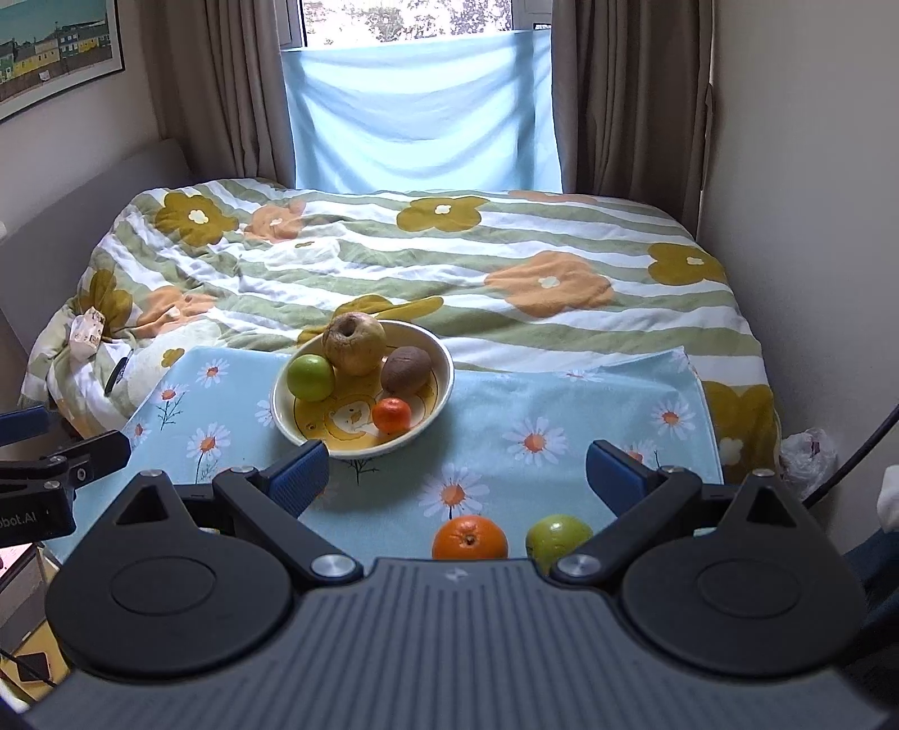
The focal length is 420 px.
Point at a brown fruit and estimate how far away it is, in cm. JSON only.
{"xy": [404, 373], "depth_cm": 43.0}
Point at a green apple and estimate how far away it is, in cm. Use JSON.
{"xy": [310, 373], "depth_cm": 42.3}
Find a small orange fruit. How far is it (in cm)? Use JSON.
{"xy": [472, 535], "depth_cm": 28.4}
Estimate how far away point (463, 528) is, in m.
0.291
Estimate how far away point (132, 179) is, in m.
1.175
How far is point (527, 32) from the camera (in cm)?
120.2
